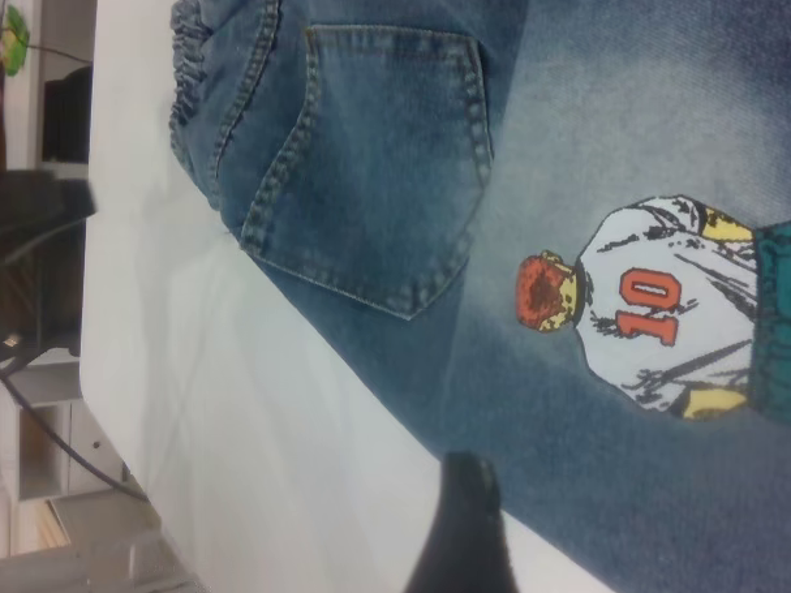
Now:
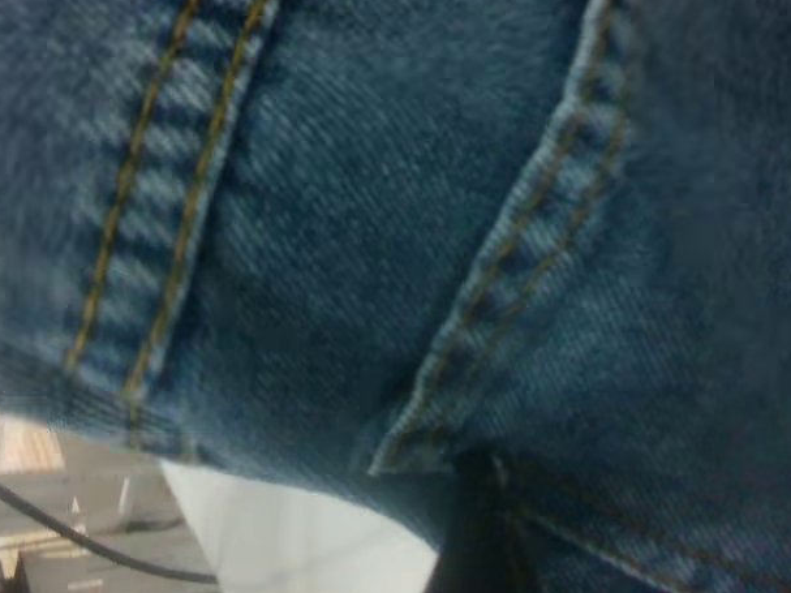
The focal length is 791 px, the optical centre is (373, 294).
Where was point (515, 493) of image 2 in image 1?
on the gripper
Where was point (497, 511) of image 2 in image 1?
on the gripper
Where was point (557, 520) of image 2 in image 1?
on the gripper
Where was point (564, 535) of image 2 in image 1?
on the gripper
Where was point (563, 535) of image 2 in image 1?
on the gripper
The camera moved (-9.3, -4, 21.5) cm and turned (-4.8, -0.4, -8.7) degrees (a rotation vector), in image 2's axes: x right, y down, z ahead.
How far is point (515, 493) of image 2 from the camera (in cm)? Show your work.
Match in image 1: it moves with the camera, so can't triangulate
Depth by eye ≈ 10.7 cm
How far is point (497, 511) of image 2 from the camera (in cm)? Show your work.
Match in image 1: it moves with the camera, so can't triangulate
Depth by eye ≈ 10.1 cm
